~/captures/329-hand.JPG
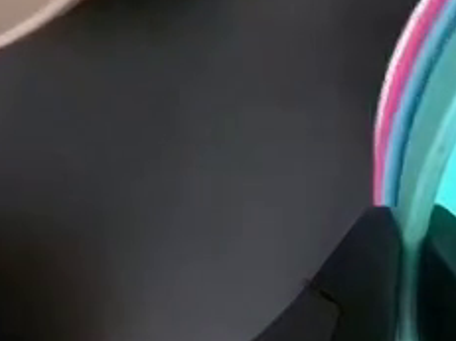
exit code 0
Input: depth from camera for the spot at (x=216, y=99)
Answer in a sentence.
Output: The z-distance from the camera to the spot at (x=216, y=99) is 23.8 cm.
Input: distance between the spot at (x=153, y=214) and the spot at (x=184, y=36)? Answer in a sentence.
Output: The actual distance between the spot at (x=153, y=214) and the spot at (x=184, y=36) is close to 7.0 cm.
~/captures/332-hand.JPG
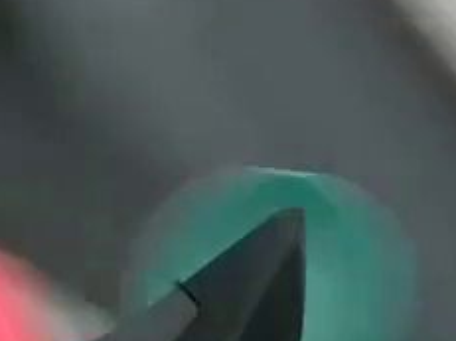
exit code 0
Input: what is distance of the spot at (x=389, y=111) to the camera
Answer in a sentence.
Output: The depth of the spot at (x=389, y=111) is 51.1 cm.
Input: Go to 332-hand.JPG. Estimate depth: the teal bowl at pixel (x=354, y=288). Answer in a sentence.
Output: The estimated depth of the teal bowl at pixel (x=354, y=288) from the camera is 44.3 cm.
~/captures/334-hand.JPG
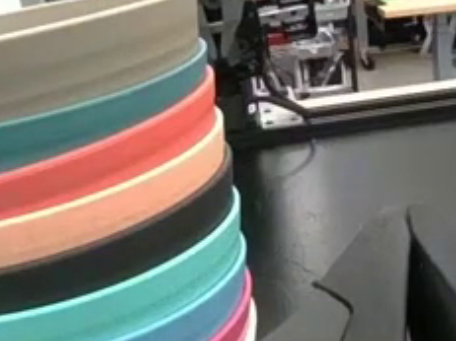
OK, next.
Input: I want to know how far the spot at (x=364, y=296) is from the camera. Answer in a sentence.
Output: The camera sees the spot at (x=364, y=296) at a depth of 7.1 cm.
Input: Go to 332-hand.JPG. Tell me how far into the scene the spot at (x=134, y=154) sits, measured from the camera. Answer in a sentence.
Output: The photo places the spot at (x=134, y=154) at a depth of 53.7 cm.
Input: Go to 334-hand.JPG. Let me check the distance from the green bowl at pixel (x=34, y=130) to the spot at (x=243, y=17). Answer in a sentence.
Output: Between the green bowl at pixel (x=34, y=130) and the spot at (x=243, y=17), the distance is 40.7 cm.
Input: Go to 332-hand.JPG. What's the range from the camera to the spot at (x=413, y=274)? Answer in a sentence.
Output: Relative to the camera, the spot at (x=413, y=274) sits at a depth of 45.3 cm.
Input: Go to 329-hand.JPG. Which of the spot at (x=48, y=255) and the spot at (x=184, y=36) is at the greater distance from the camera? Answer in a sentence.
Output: Comparing the spot at (x=48, y=255) with the spot at (x=184, y=36), the object at greater depth is the spot at (x=48, y=255).
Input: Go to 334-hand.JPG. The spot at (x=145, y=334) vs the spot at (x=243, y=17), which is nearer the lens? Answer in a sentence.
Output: Between the spot at (x=145, y=334) and the spot at (x=243, y=17), the one that comes first in depth is the spot at (x=145, y=334).
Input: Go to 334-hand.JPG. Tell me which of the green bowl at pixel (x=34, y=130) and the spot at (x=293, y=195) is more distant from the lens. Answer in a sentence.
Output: Of the green bowl at pixel (x=34, y=130) and the spot at (x=293, y=195), the one sitting further away is the spot at (x=293, y=195).
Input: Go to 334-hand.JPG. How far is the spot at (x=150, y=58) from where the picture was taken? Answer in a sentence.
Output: Measured from the camera, the spot at (x=150, y=58) is 22.0 cm away.
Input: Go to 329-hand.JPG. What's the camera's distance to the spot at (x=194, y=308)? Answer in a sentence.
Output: Along the camera's viewing axis, the spot at (x=194, y=308) is 26.5 cm out.
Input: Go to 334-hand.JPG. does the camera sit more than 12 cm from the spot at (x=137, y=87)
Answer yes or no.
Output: Yes.
